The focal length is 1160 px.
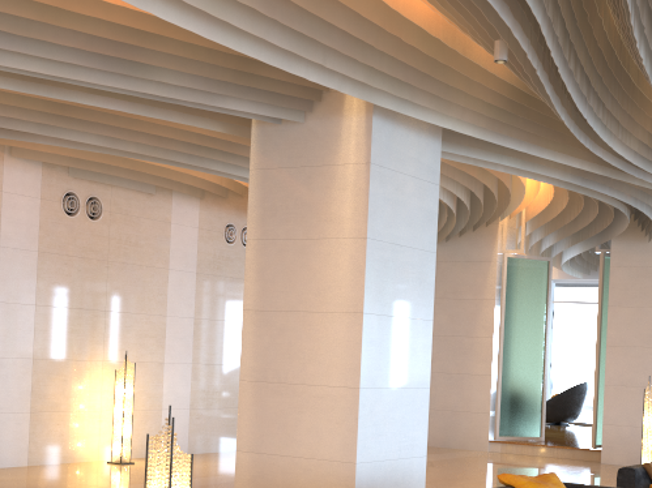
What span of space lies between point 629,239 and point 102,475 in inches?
368

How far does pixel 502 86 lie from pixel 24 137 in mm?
4791

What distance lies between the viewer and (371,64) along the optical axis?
28.6 ft

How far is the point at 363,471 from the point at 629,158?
4048 millimetres

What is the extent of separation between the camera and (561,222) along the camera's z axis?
18.7 meters

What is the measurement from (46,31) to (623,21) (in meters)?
4.01

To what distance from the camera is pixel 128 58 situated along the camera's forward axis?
350 inches

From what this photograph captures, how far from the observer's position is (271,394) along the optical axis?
32.8 feet

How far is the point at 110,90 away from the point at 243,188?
326 inches

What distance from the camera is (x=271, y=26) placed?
25.9ft

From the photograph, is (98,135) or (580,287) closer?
(98,135)

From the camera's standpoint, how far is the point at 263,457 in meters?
9.99

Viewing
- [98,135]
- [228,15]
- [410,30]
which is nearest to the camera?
[228,15]

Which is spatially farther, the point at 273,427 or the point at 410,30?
the point at 273,427

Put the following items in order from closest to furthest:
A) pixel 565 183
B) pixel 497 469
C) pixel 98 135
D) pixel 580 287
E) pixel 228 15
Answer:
pixel 228 15 → pixel 98 135 → pixel 565 183 → pixel 497 469 → pixel 580 287

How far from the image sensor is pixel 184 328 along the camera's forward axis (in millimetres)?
16351

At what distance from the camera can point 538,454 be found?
1900cm

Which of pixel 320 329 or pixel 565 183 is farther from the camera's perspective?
pixel 565 183

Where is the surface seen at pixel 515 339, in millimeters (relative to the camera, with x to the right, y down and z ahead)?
(3243, 1645, 19762)

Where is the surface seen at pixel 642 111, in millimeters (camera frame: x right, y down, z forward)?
(2888, -1202, 10734)

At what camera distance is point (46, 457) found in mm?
14084

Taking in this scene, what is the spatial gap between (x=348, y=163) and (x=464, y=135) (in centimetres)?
178

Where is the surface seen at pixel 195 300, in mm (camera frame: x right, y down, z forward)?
(-1868, 816, 16563)
